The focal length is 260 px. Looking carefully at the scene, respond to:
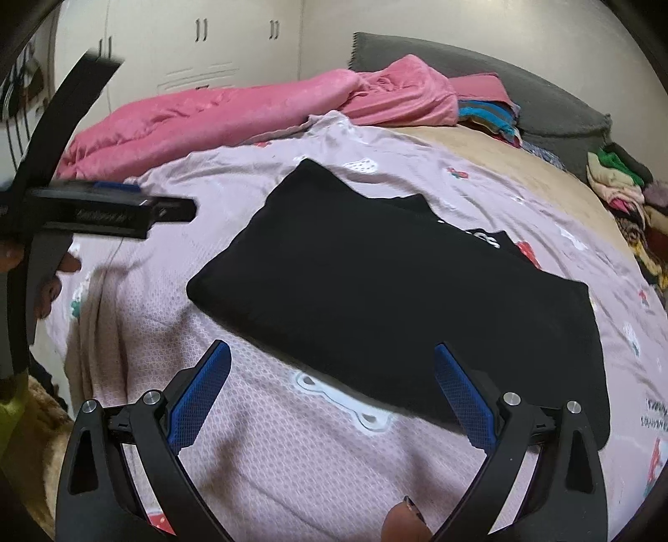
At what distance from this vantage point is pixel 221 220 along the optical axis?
292 millimetres

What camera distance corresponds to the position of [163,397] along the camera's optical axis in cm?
6.3

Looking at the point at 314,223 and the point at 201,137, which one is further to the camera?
the point at 201,137

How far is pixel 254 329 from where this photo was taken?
0.18 m

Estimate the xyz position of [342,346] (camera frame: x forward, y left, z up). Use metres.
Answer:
(0.174, -0.007, -0.051)

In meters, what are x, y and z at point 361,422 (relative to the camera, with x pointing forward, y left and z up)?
(0.140, -0.018, -0.093)

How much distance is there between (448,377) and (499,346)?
0.393 ft

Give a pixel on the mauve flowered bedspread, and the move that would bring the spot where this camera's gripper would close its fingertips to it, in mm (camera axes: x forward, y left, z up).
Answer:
(259,450), offset (-8, 44, -70)

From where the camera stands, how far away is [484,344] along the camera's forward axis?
0.17 meters

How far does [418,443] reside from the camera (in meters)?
0.13

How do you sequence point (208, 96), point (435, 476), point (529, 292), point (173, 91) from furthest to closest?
point (173, 91)
point (208, 96)
point (529, 292)
point (435, 476)

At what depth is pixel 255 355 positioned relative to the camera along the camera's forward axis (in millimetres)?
170

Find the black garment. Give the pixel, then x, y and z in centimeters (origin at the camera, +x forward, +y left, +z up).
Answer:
(388, 292), at (20.4, -4.6, -1.5)

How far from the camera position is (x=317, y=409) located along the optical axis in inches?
5.66

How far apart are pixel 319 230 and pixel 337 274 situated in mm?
65

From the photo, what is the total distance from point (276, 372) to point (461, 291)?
17.1 cm

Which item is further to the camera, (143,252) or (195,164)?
(195,164)

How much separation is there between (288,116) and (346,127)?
0.494 ft

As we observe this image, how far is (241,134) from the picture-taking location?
19.31 inches
